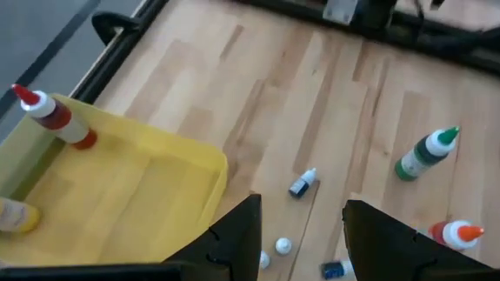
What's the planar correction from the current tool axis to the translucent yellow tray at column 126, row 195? left 21.6 cm, down 11.6 cm
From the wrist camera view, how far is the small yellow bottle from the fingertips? 38.2 cm
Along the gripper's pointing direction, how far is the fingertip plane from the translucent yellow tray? 23.6 cm
